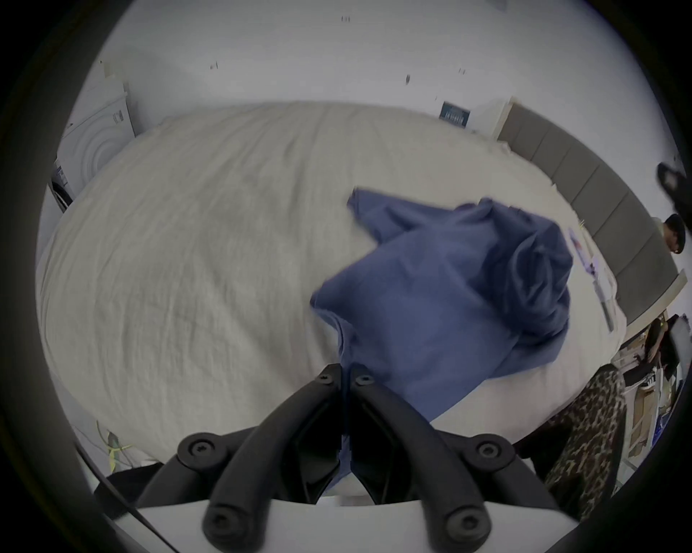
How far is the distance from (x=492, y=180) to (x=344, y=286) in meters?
0.49

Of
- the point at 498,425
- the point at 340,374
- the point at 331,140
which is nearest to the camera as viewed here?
the point at 340,374

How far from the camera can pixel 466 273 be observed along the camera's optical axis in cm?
19.7

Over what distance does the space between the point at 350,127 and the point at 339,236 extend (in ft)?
1.31

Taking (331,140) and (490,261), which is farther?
(331,140)

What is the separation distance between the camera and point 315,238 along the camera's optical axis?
0.697 feet

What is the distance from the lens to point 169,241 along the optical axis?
18.6 centimetres

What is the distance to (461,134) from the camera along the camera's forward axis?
622mm

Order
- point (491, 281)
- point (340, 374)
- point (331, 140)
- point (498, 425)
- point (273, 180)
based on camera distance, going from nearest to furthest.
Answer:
point (340, 374)
point (498, 425)
point (491, 281)
point (273, 180)
point (331, 140)

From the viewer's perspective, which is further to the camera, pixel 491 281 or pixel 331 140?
pixel 331 140

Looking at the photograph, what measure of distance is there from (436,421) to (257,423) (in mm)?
142

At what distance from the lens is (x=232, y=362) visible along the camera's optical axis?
5.36 inches

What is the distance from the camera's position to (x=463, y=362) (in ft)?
0.51

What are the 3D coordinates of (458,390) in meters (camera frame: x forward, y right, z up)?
(0.144, 0.098, -0.099)

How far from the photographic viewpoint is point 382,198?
0.808 ft

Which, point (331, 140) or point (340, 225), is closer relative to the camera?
point (340, 225)

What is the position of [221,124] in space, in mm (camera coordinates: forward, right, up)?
(433, -388, 474)

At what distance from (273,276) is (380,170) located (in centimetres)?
25.2

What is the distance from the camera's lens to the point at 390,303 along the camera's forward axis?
17.0 cm

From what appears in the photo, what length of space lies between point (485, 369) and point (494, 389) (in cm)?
2.8

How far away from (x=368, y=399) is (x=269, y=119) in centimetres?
66.1

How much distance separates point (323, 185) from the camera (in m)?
0.27

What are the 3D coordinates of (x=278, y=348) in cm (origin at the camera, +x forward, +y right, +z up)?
(14.9, -5.4, -5.6)
